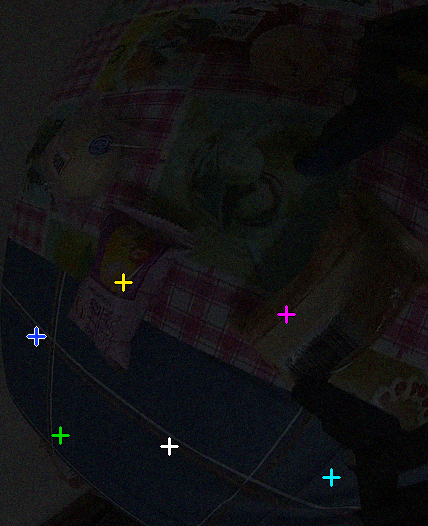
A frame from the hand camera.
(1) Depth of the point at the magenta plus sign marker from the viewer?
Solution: Roughly 10.5 centimeters from the viewpoint.
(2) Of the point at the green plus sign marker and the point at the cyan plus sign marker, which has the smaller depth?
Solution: It's the point at the cyan plus sign marker.
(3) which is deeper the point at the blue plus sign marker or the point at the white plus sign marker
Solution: I'd go with the point at the blue plus sign marker.
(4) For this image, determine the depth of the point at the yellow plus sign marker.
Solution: I'd estimate 13.5 centimeters.
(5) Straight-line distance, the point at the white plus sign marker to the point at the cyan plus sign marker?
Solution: Roughly 12.8 centimeters.
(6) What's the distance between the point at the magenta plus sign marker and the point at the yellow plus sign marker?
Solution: Just about 8.6 centimeters.
